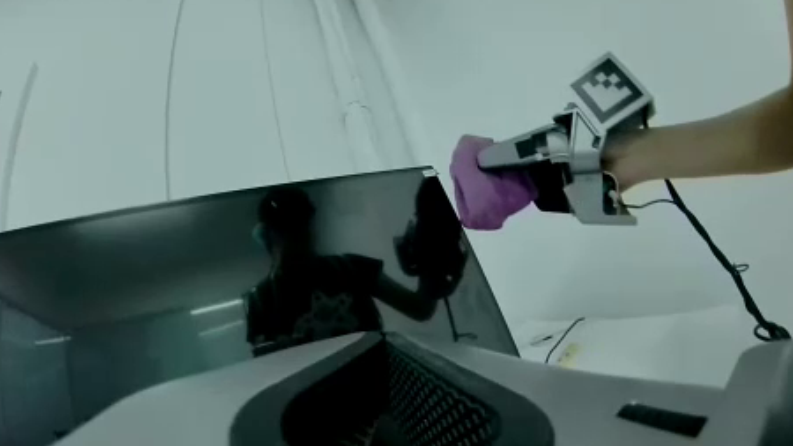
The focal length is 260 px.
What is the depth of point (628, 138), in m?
0.212
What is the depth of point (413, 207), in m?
0.355
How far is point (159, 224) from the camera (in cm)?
21.0
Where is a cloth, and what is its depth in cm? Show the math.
Location: (489, 200)
Edge pixels: (452, 158), (511, 214)
Size in pixels = √((511 - 452)² + (214 - 158)²) = 81 px
True size ≈ 10.4 cm
Distance from the camera = focal length × true size / size in pixels = 260 × 10.4 / 81 = 33.4 cm
